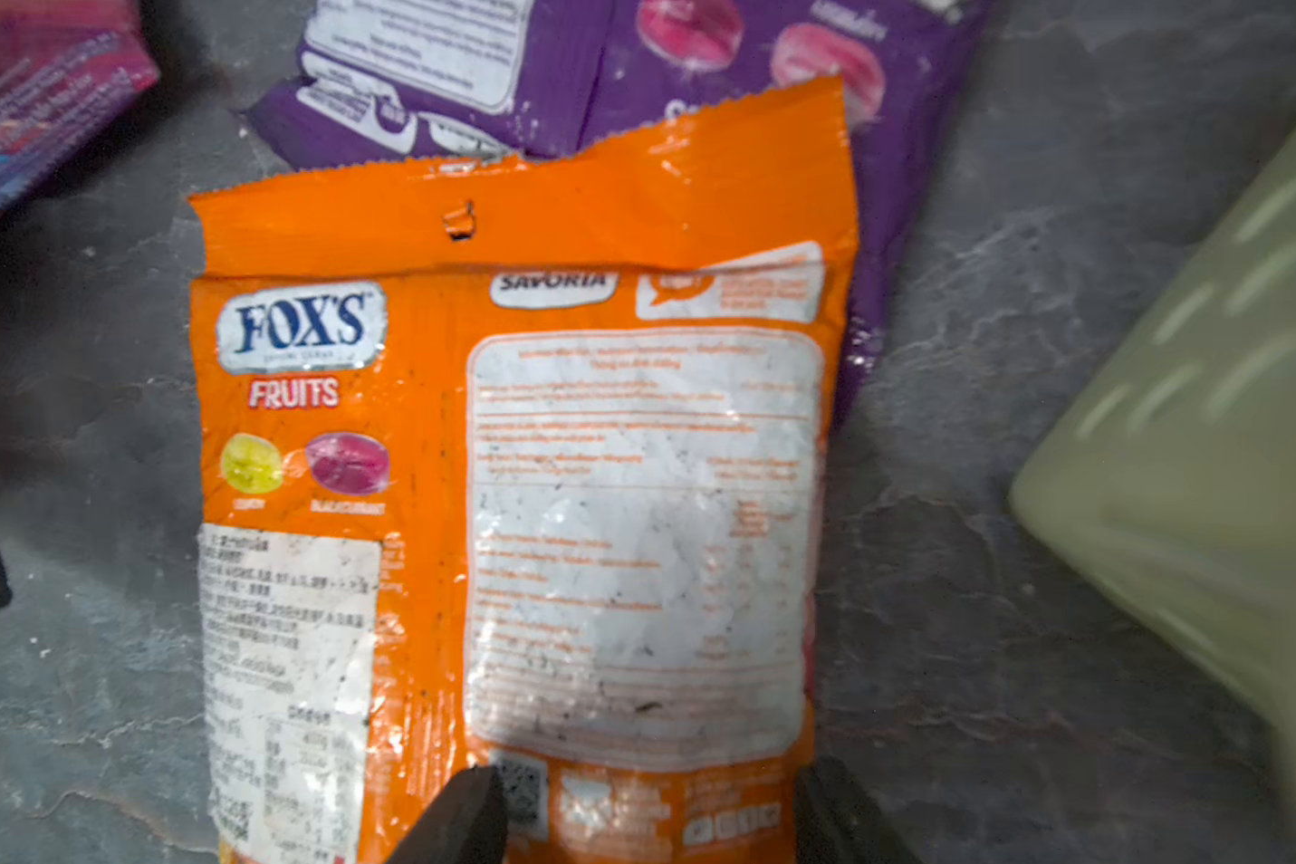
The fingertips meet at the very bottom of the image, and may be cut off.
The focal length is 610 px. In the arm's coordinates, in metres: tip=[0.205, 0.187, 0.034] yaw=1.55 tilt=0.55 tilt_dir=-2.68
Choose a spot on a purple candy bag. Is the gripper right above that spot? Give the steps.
Purple candy bag: pixel (513, 45)
Spot straight below the gripper: (652, 815)
Offset right in the image ≈ -0.027 m
Offset up in the image ≈ 0.120 m
Image right, in the arm's axes = (cos(yaw), sin(yaw)) = (cos(1.55), sin(1.55)) = (0.021, 1.000)
Image up, in the arm's axes = (-sin(yaw), cos(yaw)) = (-1.000, 0.021)
Move = offset right × image right + offset up × image up = -0.027 × (0.021, 1.000) + 0.120 × (-1.000, 0.021) = (-0.121, -0.024) m
New position = tip + move = (0.205, 0.187) + (-0.121, -0.024) = (0.084, 0.163) m
Length of the move = √((-0.121)² + (-0.024)²) = 0.123 m
Lined up (within 0.02 m)? 0.123 ≥ 0.02, so no
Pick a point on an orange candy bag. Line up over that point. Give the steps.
Orange candy bag: pixel (520, 362)
Spot straight below the gripper: (652, 815)
Offset right in the image ≈ -0.023 m
Offset up in the image ≈ 0.068 m
Image right, in the arm's axes = (cos(yaw), sin(yaw)) = (cos(1.55), sin(1.55)) = (0.021, 1.000)
Image up, in the arm's axes = (-sin(yaw), cos(yaw)) = (-1.000, 0.021)
Move = offset right × image right + offset up × image up = -0.023 × (0.021, 1.000) + 0.068 × (-1.000, 0.021) = (-0.068, -0.022) m
New position = tip + move = (0.205, 0.187) + (-0.068, -0.022) = (0.137, 0.165) m
Length of the move = √((-0.068)² + (-0.022)²) = 0.071 m
Lined up to begin with (within 0.02 m)? 0.071 ≥ 0.02, so no
